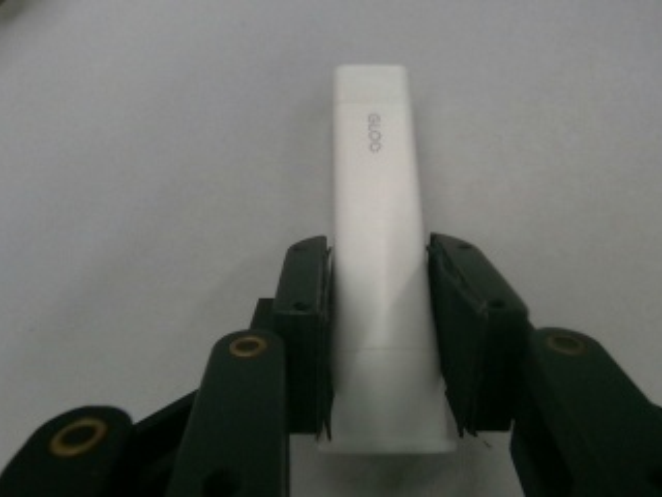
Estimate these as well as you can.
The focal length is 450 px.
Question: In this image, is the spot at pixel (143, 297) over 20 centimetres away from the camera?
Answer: no

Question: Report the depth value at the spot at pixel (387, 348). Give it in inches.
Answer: 3.0 inches

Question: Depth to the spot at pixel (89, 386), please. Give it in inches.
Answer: 4.3 inches

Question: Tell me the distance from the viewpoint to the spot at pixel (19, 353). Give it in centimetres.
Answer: 11.3 centimetres

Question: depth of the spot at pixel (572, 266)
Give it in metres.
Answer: 0.113 metres

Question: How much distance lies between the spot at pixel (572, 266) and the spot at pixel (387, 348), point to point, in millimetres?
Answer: 63 millimetres

